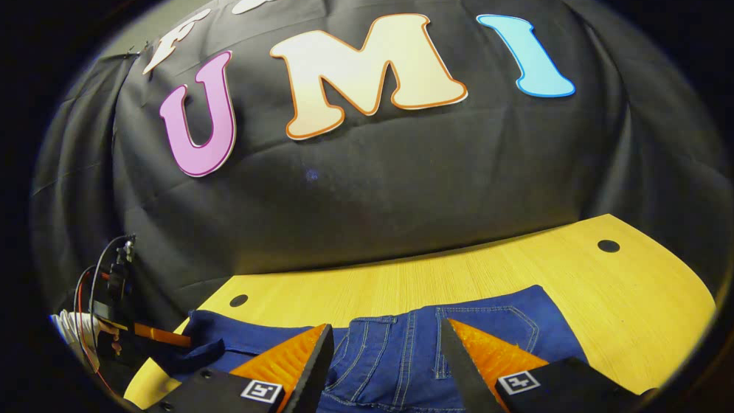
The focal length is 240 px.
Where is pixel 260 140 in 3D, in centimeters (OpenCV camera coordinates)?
(-23.4, -16.8, 46.3)

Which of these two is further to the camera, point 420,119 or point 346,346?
point 420,119

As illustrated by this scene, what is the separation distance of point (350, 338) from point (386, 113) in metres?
0.46

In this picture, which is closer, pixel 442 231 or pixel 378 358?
pixel 378 358

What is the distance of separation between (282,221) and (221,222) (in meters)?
0.20

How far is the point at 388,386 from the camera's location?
0.20 m

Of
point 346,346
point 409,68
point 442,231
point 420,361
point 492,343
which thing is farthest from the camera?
point 442,231

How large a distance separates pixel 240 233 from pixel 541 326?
0.68 m

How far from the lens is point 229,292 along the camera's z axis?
56.9 centimetres

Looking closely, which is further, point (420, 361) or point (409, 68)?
point (409, 68)

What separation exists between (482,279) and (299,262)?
1.447ft

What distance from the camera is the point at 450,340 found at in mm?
116

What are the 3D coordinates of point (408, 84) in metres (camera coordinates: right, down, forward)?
(0.076, -0.276, 0.403)

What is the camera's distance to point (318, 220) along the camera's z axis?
0.53m

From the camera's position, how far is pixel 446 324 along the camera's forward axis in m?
0.13

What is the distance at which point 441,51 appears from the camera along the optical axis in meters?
0.38

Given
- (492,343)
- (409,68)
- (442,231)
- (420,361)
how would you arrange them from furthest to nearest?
(442,231), (409,68), (420,361), (492,343)

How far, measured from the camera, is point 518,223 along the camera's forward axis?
47.7 cm

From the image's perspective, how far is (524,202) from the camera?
1.493 feet

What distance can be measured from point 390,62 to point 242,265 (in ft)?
2.31

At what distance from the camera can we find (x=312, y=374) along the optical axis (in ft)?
0.27

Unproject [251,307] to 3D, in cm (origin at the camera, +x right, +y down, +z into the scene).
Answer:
(-28.4, 26.8, 46.9)

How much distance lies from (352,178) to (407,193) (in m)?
0.12
